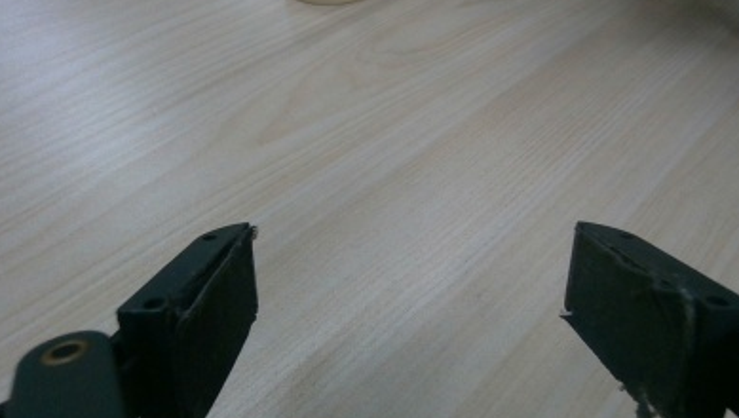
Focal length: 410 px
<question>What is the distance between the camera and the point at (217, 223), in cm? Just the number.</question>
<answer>15.9</answer>
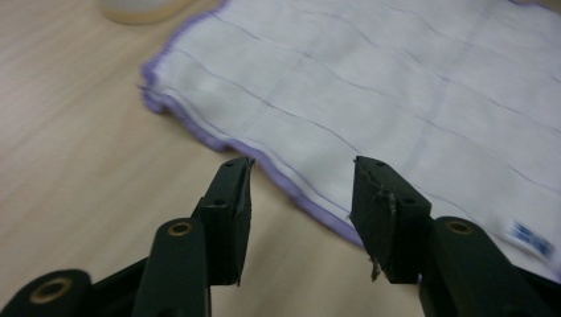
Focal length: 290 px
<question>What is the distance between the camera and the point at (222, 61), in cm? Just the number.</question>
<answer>19.2</answer>
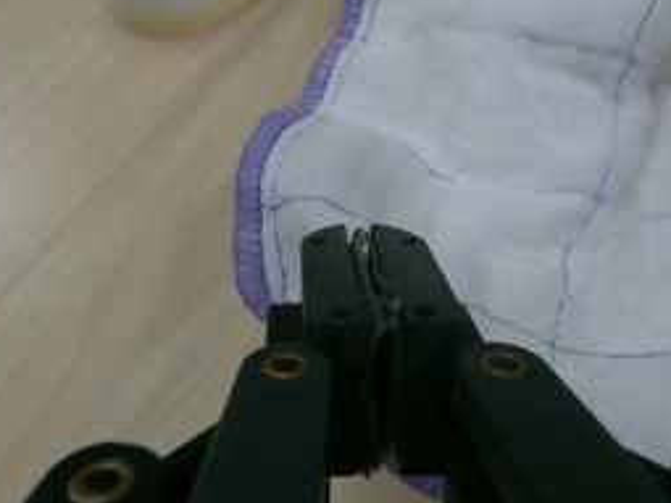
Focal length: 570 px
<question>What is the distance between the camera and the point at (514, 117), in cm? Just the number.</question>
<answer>16.7</answer>
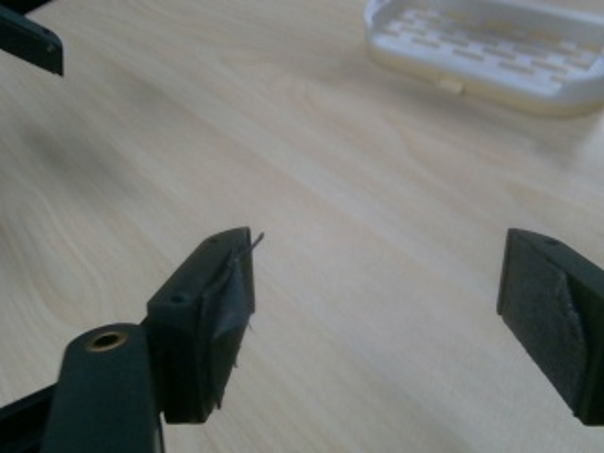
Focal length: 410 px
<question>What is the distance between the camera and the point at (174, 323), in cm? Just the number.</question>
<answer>6.6</answer>
